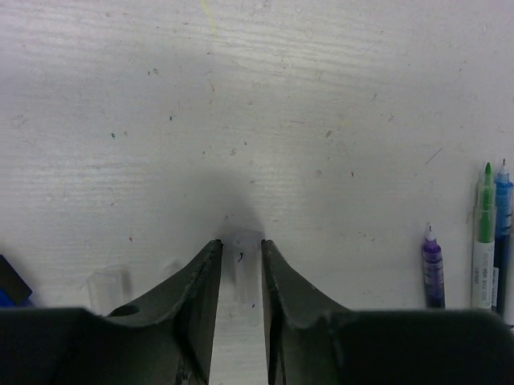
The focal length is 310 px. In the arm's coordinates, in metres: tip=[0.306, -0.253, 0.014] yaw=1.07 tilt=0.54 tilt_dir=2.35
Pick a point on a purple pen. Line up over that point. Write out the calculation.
Purple pen: pixel (430, 250)
Where the gripper would land: (243, 241)
Gap right in the picture ≈ 0.104 m
Gap up in the picture ≈ -0.014 m
Picture right, in the arm's axes = (cos(yaw), sin(yaw)) = (cos(1.07), sin(1.07)) = (0.480, 0.877)
Picture up, in the arm's axes = (-sin(yaw), cos(yaw)) = (-0.877, 0.480)
Move = gap right × picture right + gap up × picture up = 0.104 × (0.480, 0.877) + (-0.014) × (-0.877, 0.480) = (0.062, 0.084) m
Goal = tip + move = (0.306, -0.253) + (0.062, 0.084) = (0.368, -0.169) m
Distance to move = √(0.062² + 0.084²) = 0.104 m
Lined up to begin with (within 0.02 m)? 0.104 ≥ 0.02, so no
